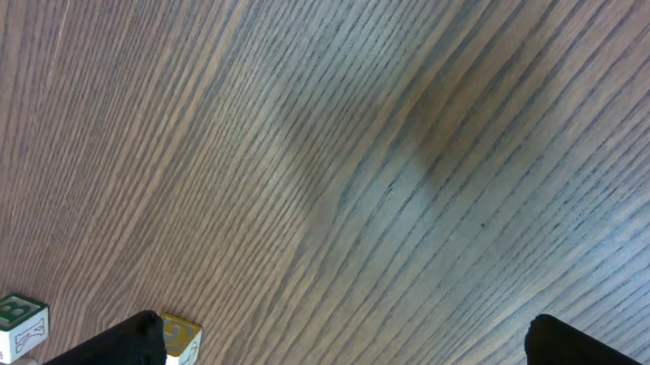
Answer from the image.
the block at pixel (x=24, y=311) side-to-side offset: left: 9 in
axial distance tip to the block at pixel (x=24, y=311): 5 in
